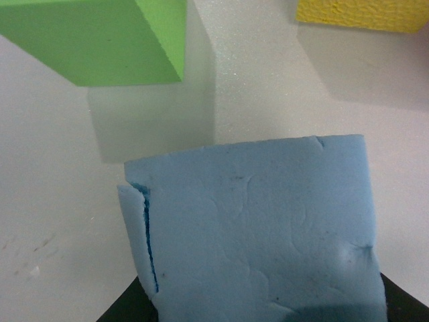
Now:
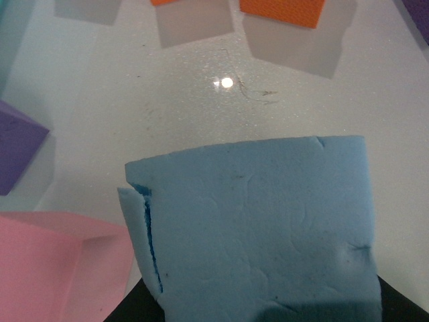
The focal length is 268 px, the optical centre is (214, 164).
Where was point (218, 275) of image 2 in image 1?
moved
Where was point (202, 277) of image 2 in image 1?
moved
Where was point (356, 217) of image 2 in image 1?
moved
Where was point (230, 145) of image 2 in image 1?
moved
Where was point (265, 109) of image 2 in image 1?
out of view
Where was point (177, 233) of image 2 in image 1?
moved
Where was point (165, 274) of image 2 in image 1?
on the gripper
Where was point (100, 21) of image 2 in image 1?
out of view
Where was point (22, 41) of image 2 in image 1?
out of view
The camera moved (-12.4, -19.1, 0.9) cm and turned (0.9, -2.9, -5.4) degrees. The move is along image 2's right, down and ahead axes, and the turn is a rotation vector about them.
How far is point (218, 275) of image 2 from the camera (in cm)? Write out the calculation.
Match in image 1: it moved, so can't triangulate
Estimated depth ≈ 6.1 cm
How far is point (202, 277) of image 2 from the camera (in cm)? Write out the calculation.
Match in image 1: it moved, so can't triangulate
Estimated depth ≈ 6.2 cm
